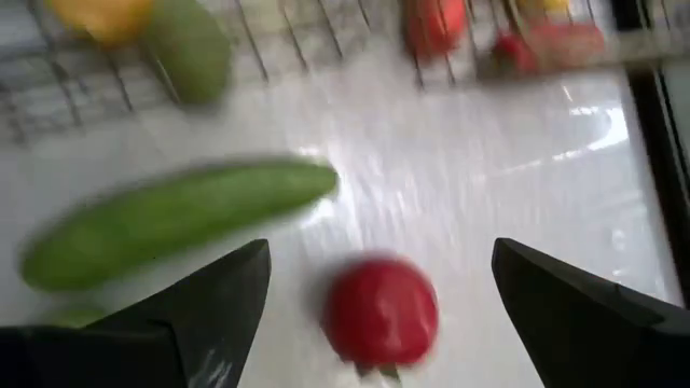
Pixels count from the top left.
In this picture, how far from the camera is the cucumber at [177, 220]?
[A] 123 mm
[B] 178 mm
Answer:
B
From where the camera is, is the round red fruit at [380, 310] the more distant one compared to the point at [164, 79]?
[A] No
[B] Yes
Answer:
A
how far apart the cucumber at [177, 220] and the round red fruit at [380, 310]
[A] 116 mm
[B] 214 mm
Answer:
A
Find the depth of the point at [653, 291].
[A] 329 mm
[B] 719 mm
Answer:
A
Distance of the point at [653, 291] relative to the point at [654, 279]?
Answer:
11 mm
